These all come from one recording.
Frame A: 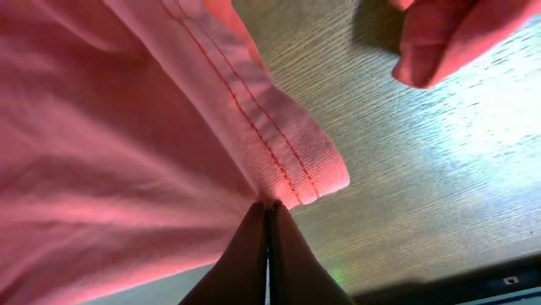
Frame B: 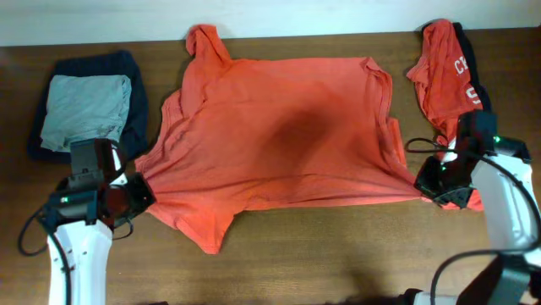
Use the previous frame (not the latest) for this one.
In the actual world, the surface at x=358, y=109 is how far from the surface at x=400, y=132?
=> Just about 3.3 centimeters.
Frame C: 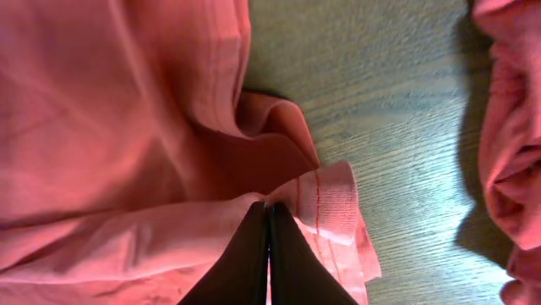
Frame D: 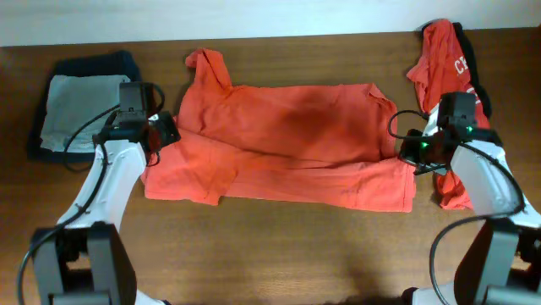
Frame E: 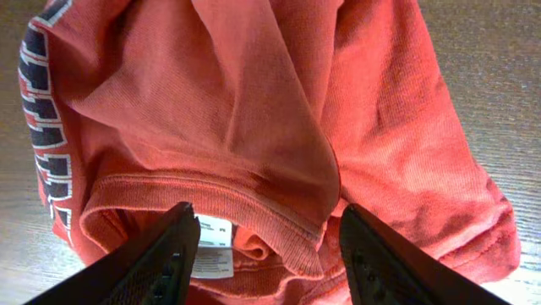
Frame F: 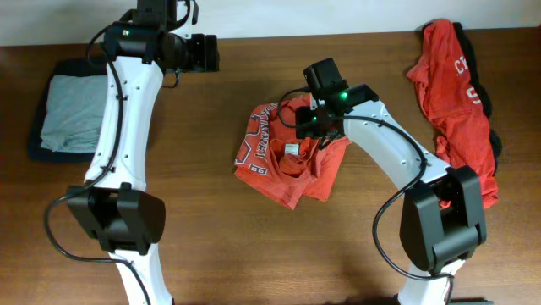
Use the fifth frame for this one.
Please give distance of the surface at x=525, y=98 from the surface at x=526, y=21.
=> 4.1 centimeters
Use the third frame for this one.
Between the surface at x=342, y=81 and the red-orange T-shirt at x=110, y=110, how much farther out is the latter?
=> My estimate is 3.0 centimeters.
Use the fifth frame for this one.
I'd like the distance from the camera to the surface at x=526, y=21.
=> 14.6 centimeters.
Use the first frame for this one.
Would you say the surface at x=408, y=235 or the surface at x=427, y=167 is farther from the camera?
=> It would be the surface at x=408, y=235.
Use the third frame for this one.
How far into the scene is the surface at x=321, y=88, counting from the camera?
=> It's roughly 15.2 centimeters from the lens.
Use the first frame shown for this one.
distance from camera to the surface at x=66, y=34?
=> Close to 16.2 centimeters.
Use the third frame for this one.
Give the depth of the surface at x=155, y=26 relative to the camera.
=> Approximately 15.8 centimeters.
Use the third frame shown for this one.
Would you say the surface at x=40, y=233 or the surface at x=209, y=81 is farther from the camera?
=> My answer is the surface at x=40, y=233.
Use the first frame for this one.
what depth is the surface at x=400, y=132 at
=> It's roughly 18.0 centimeters from the lens.
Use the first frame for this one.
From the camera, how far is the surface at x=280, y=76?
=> 16.8 centimeters, roughly.
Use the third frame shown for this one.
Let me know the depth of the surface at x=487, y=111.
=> Somewhere near 13.7 centimeters.
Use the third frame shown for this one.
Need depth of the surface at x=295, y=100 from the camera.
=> Approximately 15.7 centimeters.
